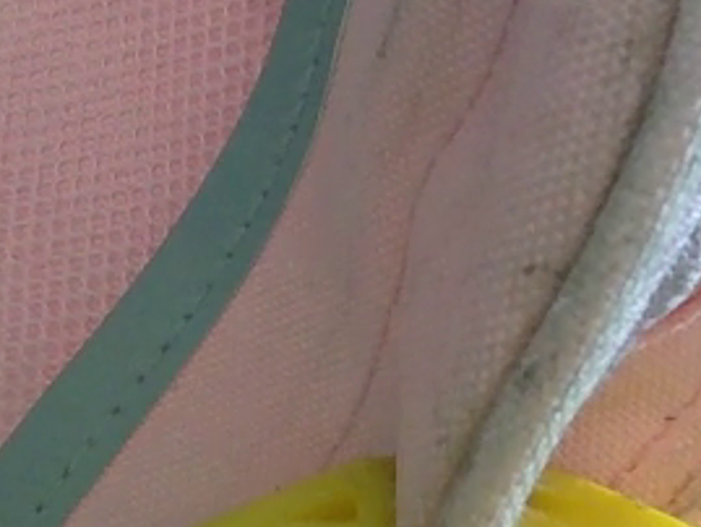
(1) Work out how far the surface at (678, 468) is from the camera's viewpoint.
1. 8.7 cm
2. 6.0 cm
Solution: 1
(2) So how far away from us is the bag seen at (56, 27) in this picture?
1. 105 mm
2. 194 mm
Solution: 1
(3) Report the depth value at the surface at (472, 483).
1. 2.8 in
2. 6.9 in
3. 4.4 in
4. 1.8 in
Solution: 1
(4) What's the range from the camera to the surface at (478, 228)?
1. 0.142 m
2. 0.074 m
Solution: 2
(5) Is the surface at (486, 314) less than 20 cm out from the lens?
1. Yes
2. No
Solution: 1
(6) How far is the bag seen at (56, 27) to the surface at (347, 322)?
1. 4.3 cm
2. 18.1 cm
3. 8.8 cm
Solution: 1
